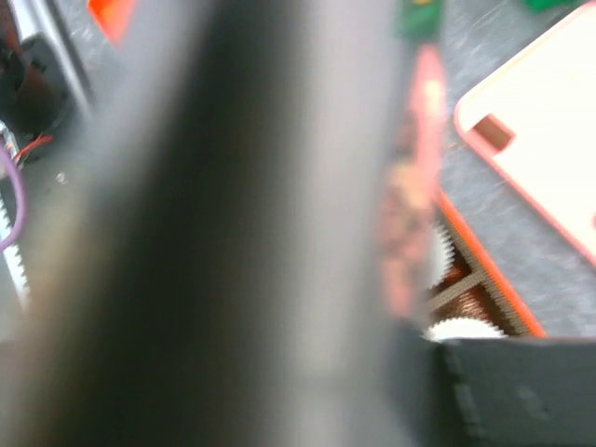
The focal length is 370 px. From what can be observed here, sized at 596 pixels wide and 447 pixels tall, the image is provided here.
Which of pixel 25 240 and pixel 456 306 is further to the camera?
pixel 25 240

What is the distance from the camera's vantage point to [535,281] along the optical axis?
1.050 ft

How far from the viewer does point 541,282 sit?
31.9cm

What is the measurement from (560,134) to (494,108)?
0.07 meters

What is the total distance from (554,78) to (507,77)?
47mm

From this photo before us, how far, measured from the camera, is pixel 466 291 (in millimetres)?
292

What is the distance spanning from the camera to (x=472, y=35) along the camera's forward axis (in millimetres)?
386

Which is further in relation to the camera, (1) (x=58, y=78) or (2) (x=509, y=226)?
(1) (x=58, y=78)

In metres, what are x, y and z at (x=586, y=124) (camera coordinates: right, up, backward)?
(0.284, 0.098, -0.352)

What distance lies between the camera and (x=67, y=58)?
0.41m

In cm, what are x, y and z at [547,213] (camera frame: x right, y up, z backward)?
(23.1, 1.0, -33.2)

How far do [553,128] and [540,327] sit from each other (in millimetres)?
192

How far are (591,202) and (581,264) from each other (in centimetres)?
6.0

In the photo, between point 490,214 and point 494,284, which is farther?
point 490,214

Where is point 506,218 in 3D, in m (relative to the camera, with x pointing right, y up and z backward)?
(0.195, 0.006, -0.336)

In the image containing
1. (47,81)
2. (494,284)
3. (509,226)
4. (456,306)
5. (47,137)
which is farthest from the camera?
(47,81)

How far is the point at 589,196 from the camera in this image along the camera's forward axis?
33.4 cm

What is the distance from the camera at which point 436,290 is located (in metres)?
0.29

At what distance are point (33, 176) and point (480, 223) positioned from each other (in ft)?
1.44

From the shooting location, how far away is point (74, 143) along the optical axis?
0.37m

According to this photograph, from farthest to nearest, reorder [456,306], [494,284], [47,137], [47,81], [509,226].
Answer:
[47,81], [47,137], [509,226], [456,306], [494,284]

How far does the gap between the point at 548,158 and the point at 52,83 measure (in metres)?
0.52

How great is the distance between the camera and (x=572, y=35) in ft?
1.23
